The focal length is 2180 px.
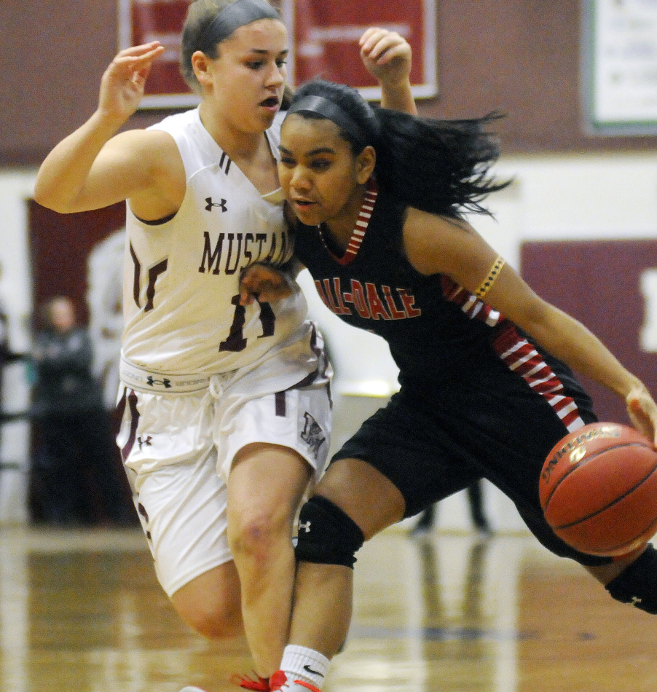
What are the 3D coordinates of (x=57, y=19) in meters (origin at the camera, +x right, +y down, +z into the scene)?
(-2.18, -2.63, 17.54)

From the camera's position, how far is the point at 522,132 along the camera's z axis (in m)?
16.3

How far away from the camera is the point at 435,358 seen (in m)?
5.80

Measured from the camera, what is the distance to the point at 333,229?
18.2 feet

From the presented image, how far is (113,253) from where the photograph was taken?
55.7 ft

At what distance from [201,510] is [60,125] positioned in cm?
1193

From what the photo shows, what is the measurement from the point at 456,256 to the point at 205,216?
69 cm

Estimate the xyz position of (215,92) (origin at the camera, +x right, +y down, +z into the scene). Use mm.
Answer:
(-292, -654, 5620)

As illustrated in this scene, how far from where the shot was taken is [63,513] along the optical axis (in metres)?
16.7

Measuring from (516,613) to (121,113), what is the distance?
5060 millimetres

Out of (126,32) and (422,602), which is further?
(126,32)

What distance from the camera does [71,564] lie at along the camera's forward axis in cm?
1282

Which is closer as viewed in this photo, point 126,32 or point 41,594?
point 41,594

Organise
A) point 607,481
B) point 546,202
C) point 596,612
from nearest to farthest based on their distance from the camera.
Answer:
point 607,481, point 596,612, point 546,202

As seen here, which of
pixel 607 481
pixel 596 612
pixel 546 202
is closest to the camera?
pixel 607 481

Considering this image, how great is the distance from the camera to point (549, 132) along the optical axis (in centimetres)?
1626

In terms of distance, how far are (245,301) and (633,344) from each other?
10.3m

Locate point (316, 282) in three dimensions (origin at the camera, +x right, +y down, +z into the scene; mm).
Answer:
(-32, -168, 5761)

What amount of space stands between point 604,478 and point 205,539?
1203 mm

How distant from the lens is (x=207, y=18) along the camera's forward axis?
5596 mm

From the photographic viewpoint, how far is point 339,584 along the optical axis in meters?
5.43

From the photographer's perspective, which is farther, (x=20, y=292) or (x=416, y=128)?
(x=20, y=292)

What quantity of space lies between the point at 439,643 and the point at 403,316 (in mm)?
2836
